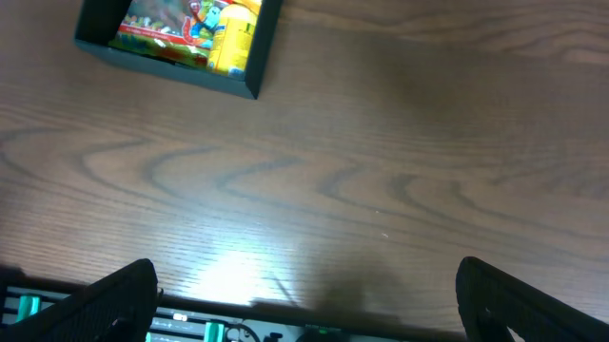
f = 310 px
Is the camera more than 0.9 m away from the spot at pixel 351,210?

no

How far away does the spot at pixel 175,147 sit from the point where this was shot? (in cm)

41.0 cm

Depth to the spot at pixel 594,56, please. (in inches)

16.3 in

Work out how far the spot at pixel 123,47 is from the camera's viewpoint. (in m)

0.389 m

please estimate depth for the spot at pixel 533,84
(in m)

0.413 m

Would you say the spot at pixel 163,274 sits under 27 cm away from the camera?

no

